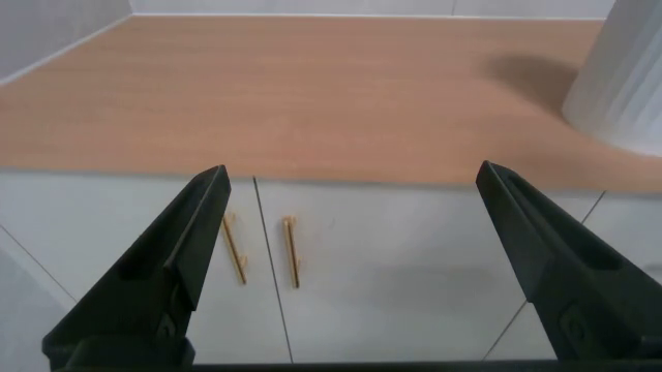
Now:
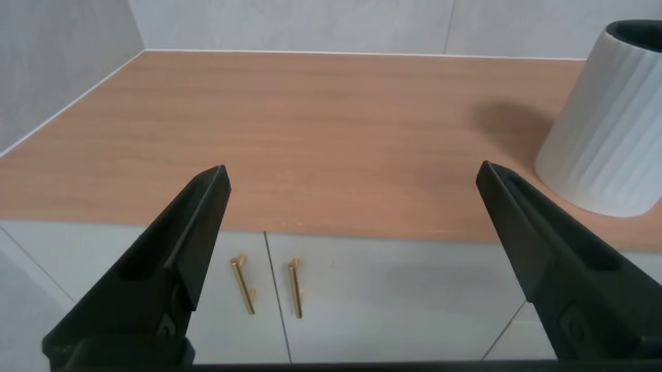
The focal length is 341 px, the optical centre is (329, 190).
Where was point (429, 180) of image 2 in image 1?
[442, 125]
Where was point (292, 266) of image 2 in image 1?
[287, 226]
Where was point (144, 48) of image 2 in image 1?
[132, 12]
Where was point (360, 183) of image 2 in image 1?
[364, 128]
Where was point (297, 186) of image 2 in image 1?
[292, 131]
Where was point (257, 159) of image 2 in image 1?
[247, 107]
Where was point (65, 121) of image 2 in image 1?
[40, 75]
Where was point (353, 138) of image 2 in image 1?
[355, 88]
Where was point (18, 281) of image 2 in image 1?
out of view
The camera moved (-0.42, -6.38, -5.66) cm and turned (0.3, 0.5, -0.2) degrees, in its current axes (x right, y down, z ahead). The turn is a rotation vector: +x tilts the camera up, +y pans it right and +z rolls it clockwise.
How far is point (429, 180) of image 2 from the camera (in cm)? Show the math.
In image 1: (442, 125)
Lens distortion: small
With the camera's turn undone = (442, 125) rotated by (-0.3, -0.5, 0.2) degrees = (439, 127)
Parallax in y = 127 - 180 = -53 px
Pixels from centre = 127 - 190 = -63 px
Depth = (focal length * move down - pixels from centre * move ahead) / parallax = (341 * (-6.38) - (-63) * (-5.66)) / (-53) = (-2175.58 - 356.58) / (-53) = -2532.16 / (-53) = 47.8 cm
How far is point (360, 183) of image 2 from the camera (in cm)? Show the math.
In image 1: (364, 128)
Lens distortion: small
With the camera's turn undone = (364, 128) rotated by (-0.3, -0.5, 0.2) degrees = (361, 130)
Parallax in y = 130 - 183 = -53 px
Pixels from centre = 130 - 190 = -60 px
Depth = (focal length * move down - pixels from centre * move ahead) / parallax = (341 * (-6.38) - (-60) * (-5.66)) / (-53) = (-2175.58 - 339.6) / (-53) = -2515.18 / (-53) = 47.5 cm
